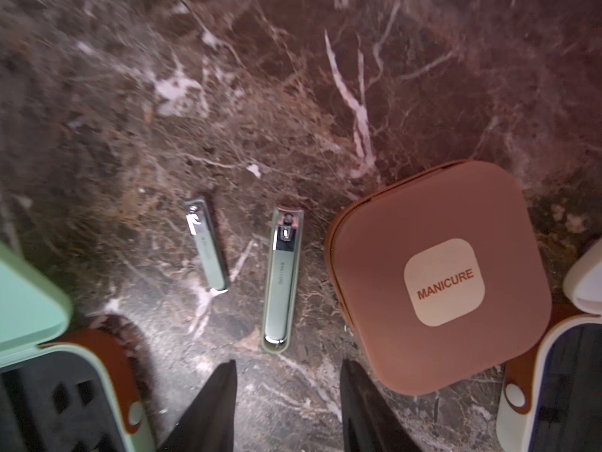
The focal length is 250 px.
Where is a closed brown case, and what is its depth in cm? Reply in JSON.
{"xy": [439, 282], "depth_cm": 13.7}
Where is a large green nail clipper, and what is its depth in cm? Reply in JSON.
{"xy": [281, 278], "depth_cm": 15.2}
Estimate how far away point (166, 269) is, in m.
0.161
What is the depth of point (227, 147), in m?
0.155
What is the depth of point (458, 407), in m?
0.173
